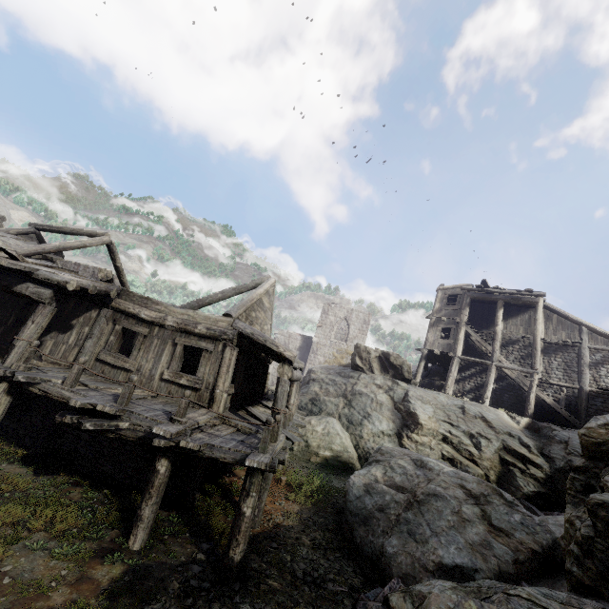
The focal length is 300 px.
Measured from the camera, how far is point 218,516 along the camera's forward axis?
8.43 m

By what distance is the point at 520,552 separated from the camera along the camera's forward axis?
6.47 m

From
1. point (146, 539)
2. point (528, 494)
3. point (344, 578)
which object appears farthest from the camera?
point (528, 494)

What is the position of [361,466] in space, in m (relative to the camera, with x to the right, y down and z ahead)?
(3.02, 8.64, 16.22)

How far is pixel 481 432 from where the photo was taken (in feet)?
52.2

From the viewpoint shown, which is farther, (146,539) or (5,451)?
(5,451)

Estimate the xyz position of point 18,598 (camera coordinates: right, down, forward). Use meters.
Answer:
(-4.64, 4.76, 4.94)

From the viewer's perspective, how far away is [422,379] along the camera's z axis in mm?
23812

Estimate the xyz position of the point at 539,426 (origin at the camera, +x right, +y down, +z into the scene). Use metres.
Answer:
(13.43, 7.00, 17.44)

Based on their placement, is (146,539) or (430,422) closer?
(146,539)

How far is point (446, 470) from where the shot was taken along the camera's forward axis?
9.23 m

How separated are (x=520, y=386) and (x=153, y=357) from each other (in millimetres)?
23610

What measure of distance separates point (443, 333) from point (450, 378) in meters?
6.74

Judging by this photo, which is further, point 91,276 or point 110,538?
point 91,276

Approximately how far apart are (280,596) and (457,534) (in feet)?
14.1

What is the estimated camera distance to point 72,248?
1421 cm

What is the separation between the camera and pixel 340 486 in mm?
13562

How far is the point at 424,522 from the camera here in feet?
26.1

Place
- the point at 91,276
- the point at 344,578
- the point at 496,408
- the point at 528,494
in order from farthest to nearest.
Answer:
the point at 91,276
the point at 496,408
the point at 528,494
the point at 344,578

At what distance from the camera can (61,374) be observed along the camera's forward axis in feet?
29.3

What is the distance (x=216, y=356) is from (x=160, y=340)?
6.79ft

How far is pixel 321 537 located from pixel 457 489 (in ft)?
13.8

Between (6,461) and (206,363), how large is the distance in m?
6.02
